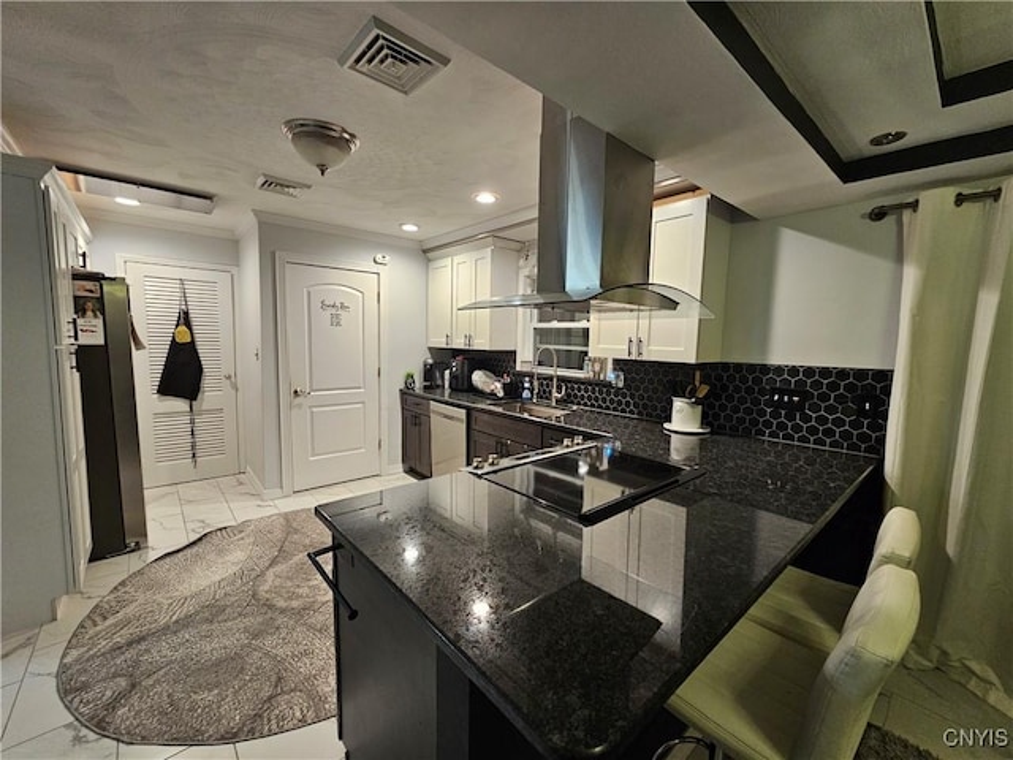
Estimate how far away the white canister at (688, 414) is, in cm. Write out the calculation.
Opposite edges: (685, 397), (685, 432)
Physical span ≈ 20.4 cm
Span in pixels = 432 - 397 = 35 px
Focal length ≈ 430 px
Depth = focal length * physical span / span in pixels = 430 * 20.4 / 35 = 250.6 cm
